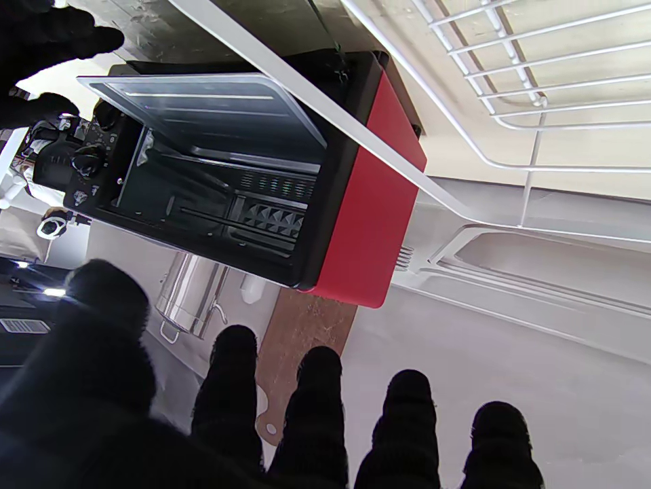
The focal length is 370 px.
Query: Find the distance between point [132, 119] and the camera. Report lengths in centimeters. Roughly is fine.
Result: 38
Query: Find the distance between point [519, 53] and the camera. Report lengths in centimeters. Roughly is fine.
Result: 24
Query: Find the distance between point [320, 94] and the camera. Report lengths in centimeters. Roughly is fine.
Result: 18
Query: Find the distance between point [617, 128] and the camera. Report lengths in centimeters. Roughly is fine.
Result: 28
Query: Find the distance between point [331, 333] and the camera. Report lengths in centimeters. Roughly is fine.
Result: 55
